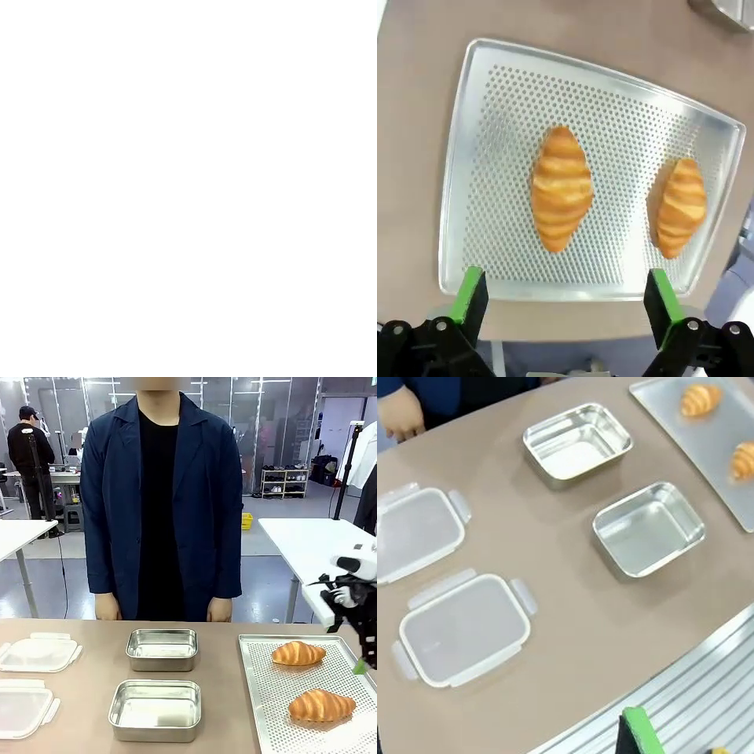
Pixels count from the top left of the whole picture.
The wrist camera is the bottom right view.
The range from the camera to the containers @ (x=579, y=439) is 0.825 metres.
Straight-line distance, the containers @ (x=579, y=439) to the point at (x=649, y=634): 0.398 metres.
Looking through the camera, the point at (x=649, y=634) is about 0.694 metres away.
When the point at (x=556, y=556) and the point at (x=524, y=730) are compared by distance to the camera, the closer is the point at (x=524, y=730).
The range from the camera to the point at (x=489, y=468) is 0.763 metres.
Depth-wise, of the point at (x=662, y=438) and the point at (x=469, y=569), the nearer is the point at (x=469, y=569).
